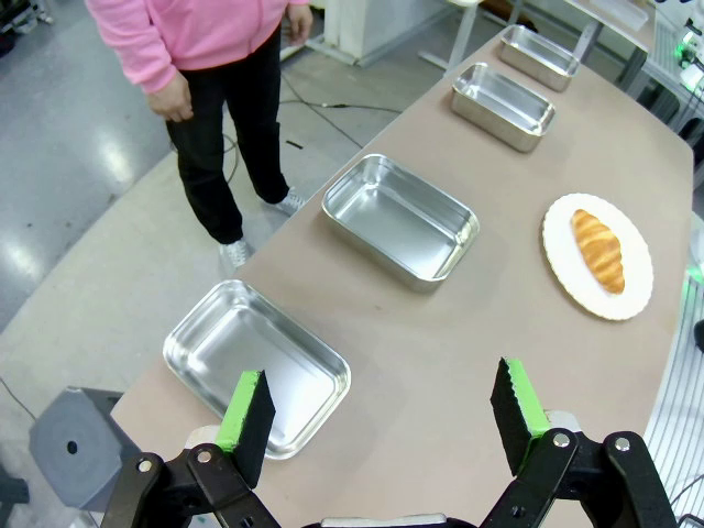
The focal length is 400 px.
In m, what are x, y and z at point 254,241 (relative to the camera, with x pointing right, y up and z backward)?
(-0.386, 0.113, -1.554)

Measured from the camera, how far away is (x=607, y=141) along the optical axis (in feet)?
2.253

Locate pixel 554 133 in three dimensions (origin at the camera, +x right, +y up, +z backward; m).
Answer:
(0.392, 0.263, -0.672)

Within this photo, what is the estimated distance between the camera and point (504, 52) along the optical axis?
0.742 metres

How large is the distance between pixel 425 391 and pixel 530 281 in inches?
8.72

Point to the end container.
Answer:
(259,363)

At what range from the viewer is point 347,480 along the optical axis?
0.399 m

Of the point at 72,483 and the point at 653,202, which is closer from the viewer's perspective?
the point at 653,202

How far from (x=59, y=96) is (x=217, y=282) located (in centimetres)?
186.4

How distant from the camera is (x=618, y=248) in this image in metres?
0.517

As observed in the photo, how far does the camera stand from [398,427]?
42.9 cm

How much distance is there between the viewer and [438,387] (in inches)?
17.83

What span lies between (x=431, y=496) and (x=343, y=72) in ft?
7.063

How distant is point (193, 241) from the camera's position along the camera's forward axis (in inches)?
60.86

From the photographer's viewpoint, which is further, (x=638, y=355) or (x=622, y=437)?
(x=638, y=355)

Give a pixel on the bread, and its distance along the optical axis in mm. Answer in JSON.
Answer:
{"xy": [597, 249], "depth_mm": 518}

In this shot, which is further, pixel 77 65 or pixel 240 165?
pixel 77 65

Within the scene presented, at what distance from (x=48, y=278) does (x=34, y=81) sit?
180.5 centimetres

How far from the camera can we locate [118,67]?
2.045m
